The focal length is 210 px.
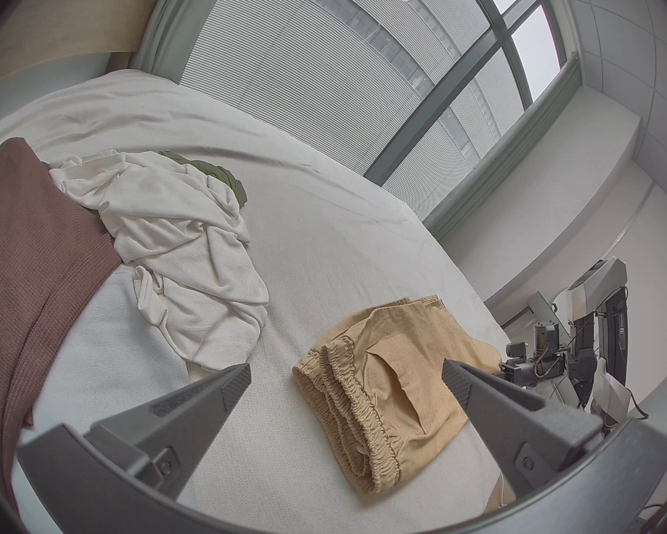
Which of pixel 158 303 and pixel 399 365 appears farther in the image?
pixel 399 365

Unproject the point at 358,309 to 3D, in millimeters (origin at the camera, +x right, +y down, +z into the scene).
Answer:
(41, 70, 331)

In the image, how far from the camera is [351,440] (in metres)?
0.16

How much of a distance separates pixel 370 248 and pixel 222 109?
0.78 meters

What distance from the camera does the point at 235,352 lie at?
0.17 metres

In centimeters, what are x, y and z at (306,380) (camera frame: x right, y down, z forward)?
(-2.8, 11.3, 19.0)

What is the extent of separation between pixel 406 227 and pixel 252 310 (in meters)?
0.91

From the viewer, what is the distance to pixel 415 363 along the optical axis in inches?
10.73

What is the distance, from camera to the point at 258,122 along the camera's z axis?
0.76 m

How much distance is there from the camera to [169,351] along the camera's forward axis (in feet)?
0.42

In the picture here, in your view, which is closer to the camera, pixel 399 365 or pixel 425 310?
pixel 399 365

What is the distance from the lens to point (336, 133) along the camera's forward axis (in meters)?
1.14

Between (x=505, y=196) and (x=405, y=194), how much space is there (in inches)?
41.63

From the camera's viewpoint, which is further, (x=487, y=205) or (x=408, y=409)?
(x=487, y=205)

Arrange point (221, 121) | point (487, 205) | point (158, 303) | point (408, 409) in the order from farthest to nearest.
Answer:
point (487, 205) → point (221, 121) → point (408, 409) → point (158, 303)

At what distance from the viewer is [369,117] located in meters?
1.13

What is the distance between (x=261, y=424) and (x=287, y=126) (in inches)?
50.51

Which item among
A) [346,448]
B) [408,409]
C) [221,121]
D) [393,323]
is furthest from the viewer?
[221,121]

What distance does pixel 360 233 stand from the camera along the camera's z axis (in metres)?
0.54

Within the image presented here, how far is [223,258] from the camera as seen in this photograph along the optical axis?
19.6cm

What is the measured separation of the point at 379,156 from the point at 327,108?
0.53m

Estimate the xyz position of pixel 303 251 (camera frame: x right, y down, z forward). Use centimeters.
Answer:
(-5.1, -2.6, 34.5)

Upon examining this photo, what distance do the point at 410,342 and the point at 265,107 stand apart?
1.23 metres
